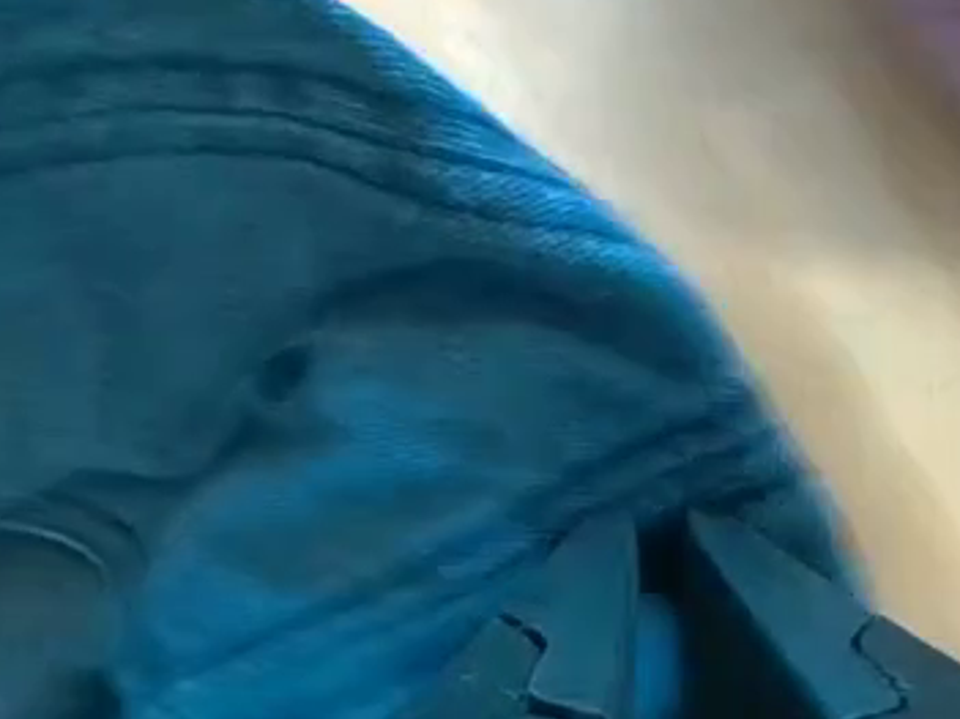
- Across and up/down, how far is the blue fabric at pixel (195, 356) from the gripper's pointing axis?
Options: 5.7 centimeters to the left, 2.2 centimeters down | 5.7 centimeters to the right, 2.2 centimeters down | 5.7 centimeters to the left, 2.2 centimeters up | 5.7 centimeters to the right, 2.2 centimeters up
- 5.7 centimeters to the left, 2.2 centimeters up
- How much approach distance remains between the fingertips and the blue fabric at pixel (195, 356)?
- 0.5 centimeters
